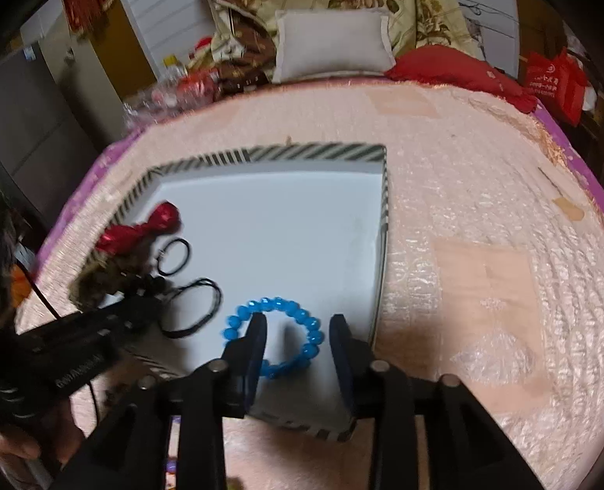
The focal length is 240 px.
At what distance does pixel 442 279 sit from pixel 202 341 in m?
0.185

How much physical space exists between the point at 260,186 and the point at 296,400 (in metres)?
0.206

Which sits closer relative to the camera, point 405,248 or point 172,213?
point 405,248

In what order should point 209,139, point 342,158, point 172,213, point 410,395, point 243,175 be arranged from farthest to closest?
point 209,139, point 243,175, point 172,213, point 342,158, point 410,395

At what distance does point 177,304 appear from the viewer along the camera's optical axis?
0.602 feet

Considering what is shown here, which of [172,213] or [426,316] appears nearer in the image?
[426,316]

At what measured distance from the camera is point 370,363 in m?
0.077

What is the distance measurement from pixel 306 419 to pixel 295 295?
86mm

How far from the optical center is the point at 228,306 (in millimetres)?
173

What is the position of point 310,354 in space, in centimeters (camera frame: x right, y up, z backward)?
(0.5, -6.6, -13.4)

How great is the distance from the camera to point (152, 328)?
172 millimetres

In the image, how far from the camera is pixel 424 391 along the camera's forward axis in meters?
0.066

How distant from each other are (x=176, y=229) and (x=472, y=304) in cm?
29.1

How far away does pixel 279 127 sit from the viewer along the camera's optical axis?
13.76 inches

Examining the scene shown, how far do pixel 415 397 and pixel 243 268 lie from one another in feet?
0.521

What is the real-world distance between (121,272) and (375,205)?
0.846 feet

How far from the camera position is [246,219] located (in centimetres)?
22.4

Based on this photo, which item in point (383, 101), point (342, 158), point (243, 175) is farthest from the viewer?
point (383, 101)

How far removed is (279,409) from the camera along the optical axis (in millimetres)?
122

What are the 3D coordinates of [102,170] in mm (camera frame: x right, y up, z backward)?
(-605, 242, -514)

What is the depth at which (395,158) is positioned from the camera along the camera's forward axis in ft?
0.798

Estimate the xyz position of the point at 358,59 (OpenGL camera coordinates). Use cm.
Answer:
(18.1, 58.5, -56.8)

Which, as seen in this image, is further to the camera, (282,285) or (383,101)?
(383,101)
